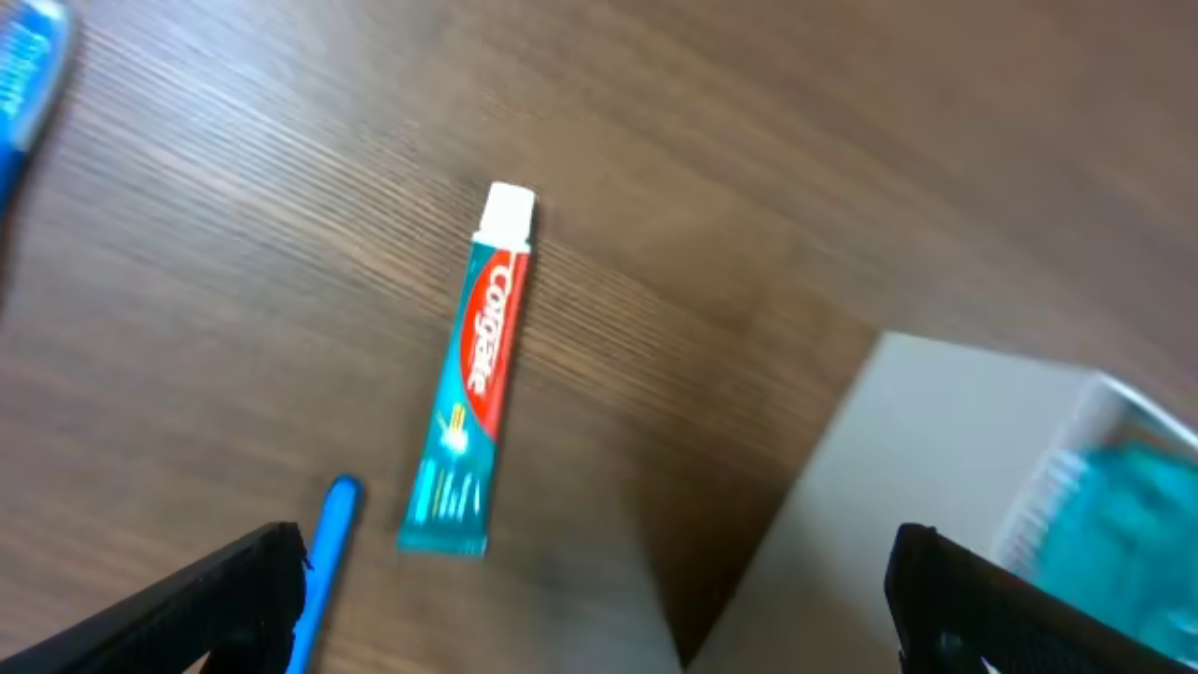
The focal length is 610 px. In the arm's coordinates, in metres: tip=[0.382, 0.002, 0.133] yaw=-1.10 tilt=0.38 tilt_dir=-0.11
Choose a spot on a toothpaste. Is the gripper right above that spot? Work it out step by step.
Toothpaste: pixel (482, 377)
Spot straight below the gripper: (515, 370)
Error right in the image ≈ -0.013 m
Error up in the image ≈ 0.001 m
Image right, in the arm's axes = (cos(yaw), sin(yaw)) = (cos(-1.10), sin(-1.10)) = (0.454, -0.891)
Image up, in the arm's axes = (-sin(yaw), cos(yaw)) = (0.891, 0.454)
Move = error right × image right + error up × image up = -0.013 × (0.454, -0.891) + 0.001 × (0.891, 0.454) = (-0.005, 0.012) m
Target = tip + move = (0.382, 0.002) + (-0.005, 0.012) = (0.377, 0.014) m
Distance to move = √((-0.005)² + 0.012²) = 0.013 m
Lined up (within 0.02 m)? 0.013 < 0.02, so yes
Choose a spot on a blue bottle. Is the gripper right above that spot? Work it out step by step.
Blue bottle: pixel (1142, 506)
Spot straight below the gripper: (515, 370)
Error right in the image ≈ 0.163 m
Error up in the image ≈ -0.021 m
Image right, in the arm's axes = (cos(yaw), sin(yaw)) = (cos(-1.10), sin(-1.10)) = (0.454, -0.891)
Image up, in the arm's axes = (-sin(yaw), cos(yaw)) = (0.891, 0.454)
Move = error right × image right + error up × image up = 0.163 × (0.454, -0.891) + (-0.021) × (0.891, 0.454) = (0.055, -0.155) m
Target = tip + move = (0.382, 0.002) + (0.055, -0.155) = (0.437, -0.153) m
Distance to move = √(0.055² + (-0.155)²) = 0.164 m
Lined up (within 0.02 m)? 0.164 ≥ 0.02, so no
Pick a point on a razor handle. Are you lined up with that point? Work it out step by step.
Razor handle: pixel (322, 570)
Spot straight below the gripper: (515, 370)
Error right in the image ≈ -0.073 m
Error up in the image ≈ -0.072 m
Image right, in the arm's axes = (cos(yaw), sin(yaw)) = (cos(-1.10), sin(-1.10)) = (0.454, -0.891)
Image up, in the arm's axes = (-sin(yaw), cos(yaw)) = (0.891, 0.454)
Move = error right × image right + error up × image up = -0.073 × (0.454, -0.891) + (-0.072) × (0.891, 0.454) = (-0.097, 0.032) m
Target = tip + move = (0.382, 0.002) + (-0.097, 0.032) = (0.285, 0.034) m
Distance to move = √((-0.097)² + 0.032²) = 0.102 m
Lined up (within 0.02 m)? 0.102 ≥ 0.02, so no
